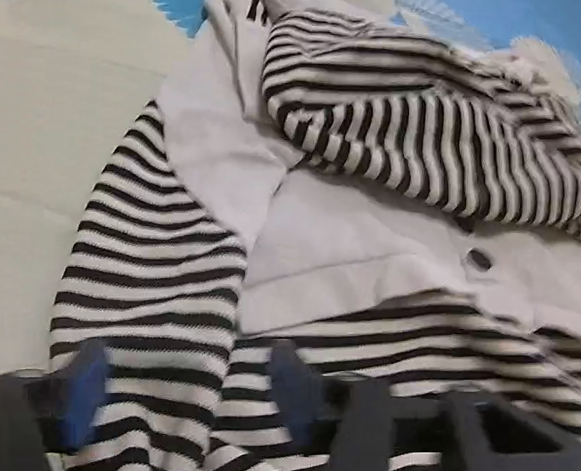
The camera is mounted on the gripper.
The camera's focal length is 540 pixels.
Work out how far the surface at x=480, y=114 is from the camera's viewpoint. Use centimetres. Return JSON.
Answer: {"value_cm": 41.8}
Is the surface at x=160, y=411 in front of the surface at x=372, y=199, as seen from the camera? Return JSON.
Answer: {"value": true}
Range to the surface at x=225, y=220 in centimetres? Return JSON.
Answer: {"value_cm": 32.1}
